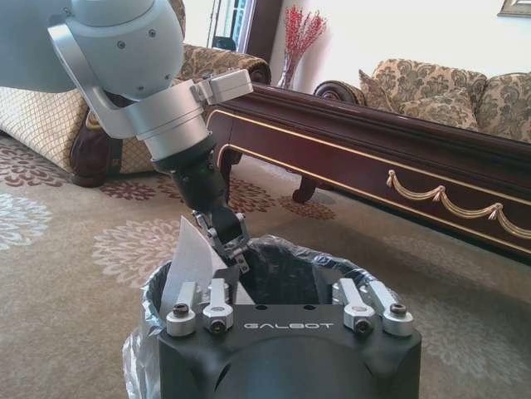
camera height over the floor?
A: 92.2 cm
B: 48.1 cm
B

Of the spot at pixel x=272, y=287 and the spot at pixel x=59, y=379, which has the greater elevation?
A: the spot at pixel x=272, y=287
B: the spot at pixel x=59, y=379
A

